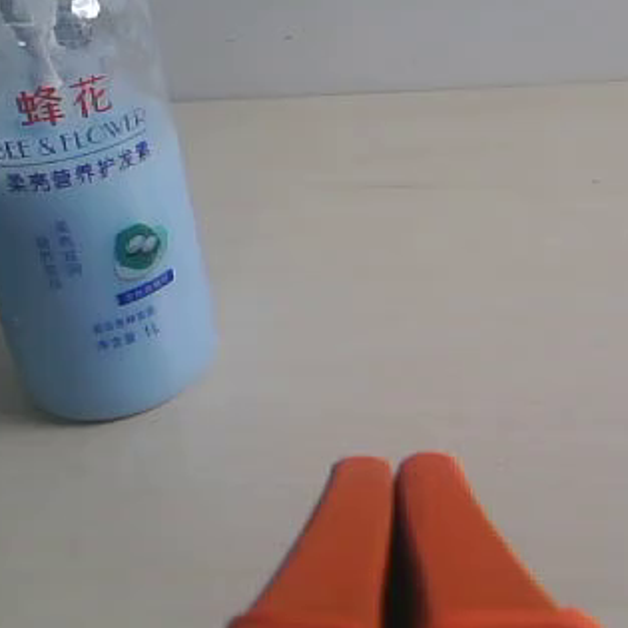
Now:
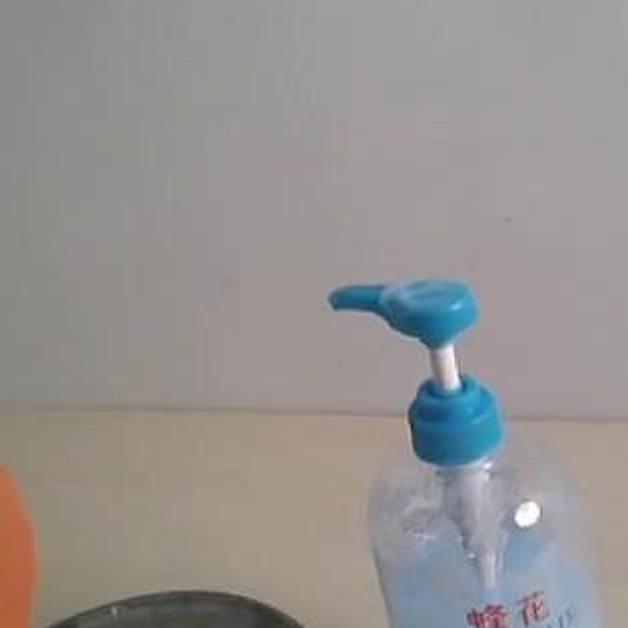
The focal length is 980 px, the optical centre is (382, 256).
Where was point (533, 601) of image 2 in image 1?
[91, 86]
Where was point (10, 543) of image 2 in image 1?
out of view
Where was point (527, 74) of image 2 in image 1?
out of view
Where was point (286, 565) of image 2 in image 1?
out of view
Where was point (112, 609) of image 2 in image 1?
out of view
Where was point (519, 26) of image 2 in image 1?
out of view
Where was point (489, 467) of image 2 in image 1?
out of view
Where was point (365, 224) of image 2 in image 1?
out of view
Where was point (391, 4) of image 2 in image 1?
out of view
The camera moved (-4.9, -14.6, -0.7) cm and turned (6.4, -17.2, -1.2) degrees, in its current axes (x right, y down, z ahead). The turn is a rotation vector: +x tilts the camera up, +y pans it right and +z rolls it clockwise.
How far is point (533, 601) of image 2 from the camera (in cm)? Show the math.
Match in image 1: (91, 86)
Lens distortion: small
With the camera's turn undone = (91, 86) rotated by (-6.4, 17.2, 1.2) degrees = (398, 200)
Parallax in y = 200 − 601 = -401 px
Pixels from centre = 200 − 256 = -56 px
Depth = (focal length × move down − pixels from centre × move ahead) ÷ parallax = (980 × (-14.6) − (-56) × (-0.7)) ÷ (-401) = (-14308 − 39.2) ÷ (-401) = -14347.2 ÷ (-401) = 35.8 cm
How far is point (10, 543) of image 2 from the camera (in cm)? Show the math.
Match in image 1: out of view, so can't triangulate
Estimated depth ≈ 10.4 cm
